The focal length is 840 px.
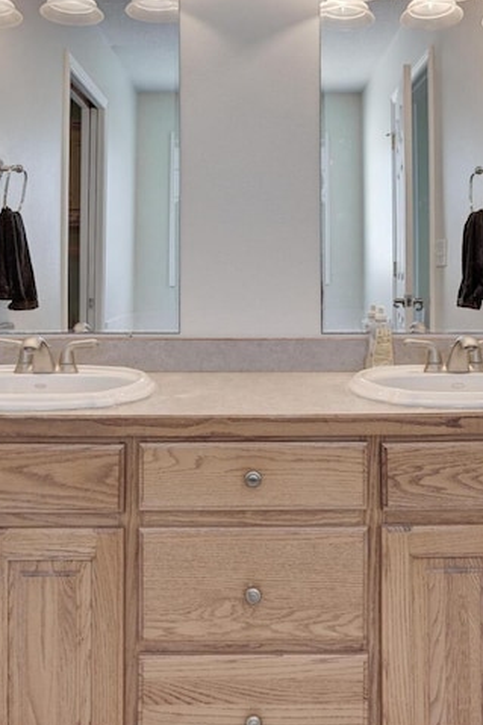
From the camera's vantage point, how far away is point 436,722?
1733 millimetres

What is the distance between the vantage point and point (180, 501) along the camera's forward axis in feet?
5.55

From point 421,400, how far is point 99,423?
64 cm

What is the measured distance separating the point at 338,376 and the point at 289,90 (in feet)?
2.52

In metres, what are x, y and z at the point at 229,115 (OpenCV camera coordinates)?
(-0.03, -0.66, 2.19)

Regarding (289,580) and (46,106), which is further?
(46,106)

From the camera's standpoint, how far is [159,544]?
1700mm

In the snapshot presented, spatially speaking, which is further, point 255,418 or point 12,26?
point 12,26

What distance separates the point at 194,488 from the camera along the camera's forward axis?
5.55ft

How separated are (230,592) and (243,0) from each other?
1471 mm

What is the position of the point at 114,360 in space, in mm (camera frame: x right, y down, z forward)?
(-330, -10, 2221)

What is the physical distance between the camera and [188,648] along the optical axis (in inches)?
67.6

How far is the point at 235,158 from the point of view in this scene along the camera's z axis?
2.20m

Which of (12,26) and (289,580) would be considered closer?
(289,580)

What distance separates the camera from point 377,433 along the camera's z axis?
1.68 meters

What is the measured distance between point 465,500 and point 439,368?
430 mm

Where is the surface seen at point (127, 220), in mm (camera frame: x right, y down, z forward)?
(-297, -376, 2189)

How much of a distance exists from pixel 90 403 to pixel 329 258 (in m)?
0.81

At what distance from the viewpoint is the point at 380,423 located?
1671mm

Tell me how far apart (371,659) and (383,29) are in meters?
1.52

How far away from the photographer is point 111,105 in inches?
85.2
